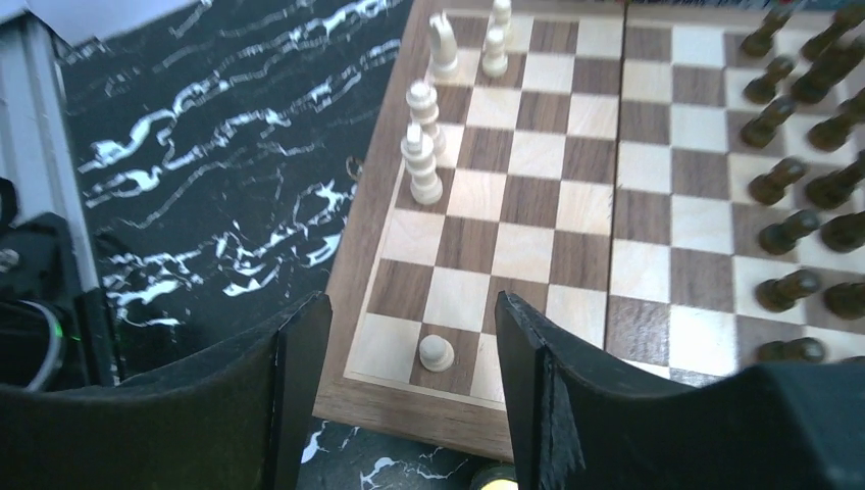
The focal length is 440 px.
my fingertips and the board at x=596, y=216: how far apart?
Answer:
Approximately 13.2 centimetres.
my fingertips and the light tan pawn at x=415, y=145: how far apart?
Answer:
Approximately 8.5 centimetres.
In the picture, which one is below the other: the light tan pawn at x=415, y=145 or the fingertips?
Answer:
The fingertips.
